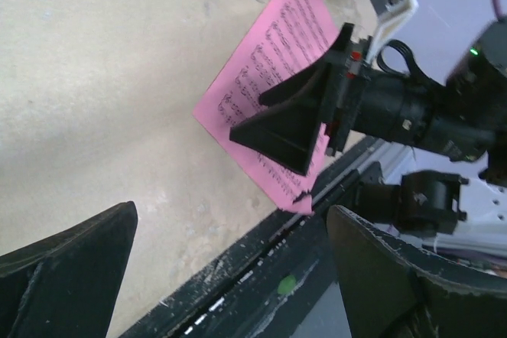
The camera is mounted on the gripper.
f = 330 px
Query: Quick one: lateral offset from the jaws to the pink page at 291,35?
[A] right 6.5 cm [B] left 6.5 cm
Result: [A]
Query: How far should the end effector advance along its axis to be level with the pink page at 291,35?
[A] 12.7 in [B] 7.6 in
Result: [A]
